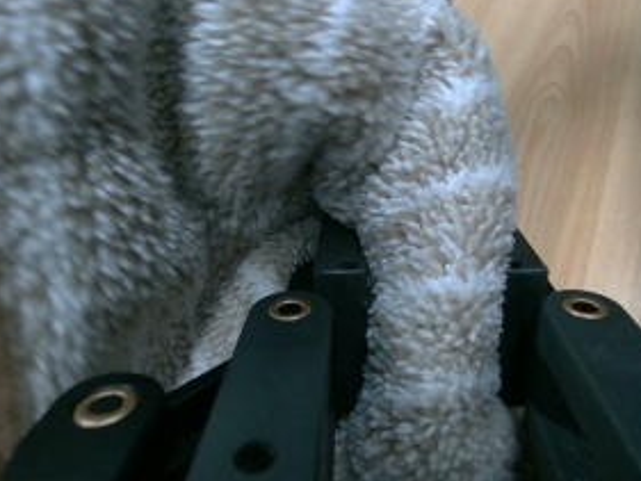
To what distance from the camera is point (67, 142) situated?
7.9 cm

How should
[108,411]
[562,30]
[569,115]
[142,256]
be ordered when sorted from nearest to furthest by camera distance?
[108,411], [142,256], [569,115], [562,30]

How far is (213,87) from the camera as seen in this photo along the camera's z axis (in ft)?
0.259

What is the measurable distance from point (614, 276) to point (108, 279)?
182mm

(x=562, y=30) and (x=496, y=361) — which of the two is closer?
(x=496, y=361)

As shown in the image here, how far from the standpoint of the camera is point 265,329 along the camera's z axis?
0.072 metres

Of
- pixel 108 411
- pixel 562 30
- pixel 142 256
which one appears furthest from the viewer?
pixel 562 30

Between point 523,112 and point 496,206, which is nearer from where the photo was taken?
point 496,206

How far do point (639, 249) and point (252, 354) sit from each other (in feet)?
0.612

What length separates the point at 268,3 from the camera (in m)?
0.076

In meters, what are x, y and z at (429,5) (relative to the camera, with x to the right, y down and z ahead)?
(0.018, -0.038, 0.079)

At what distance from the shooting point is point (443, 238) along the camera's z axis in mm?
77

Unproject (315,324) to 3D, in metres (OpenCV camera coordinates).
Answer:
(0.000, 0.012, 0.072)

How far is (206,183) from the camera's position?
8.7 centimetres

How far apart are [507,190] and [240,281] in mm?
53

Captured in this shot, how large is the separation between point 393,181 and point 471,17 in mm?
306

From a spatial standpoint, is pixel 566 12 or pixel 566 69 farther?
pixel 566 12

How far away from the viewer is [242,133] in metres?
0.082

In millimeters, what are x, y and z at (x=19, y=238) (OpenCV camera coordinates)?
(-45, 0, 80)

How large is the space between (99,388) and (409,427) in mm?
44

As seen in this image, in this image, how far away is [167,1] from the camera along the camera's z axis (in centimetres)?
7.9

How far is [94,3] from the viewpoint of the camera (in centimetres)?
7.5

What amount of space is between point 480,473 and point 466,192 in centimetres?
4.4
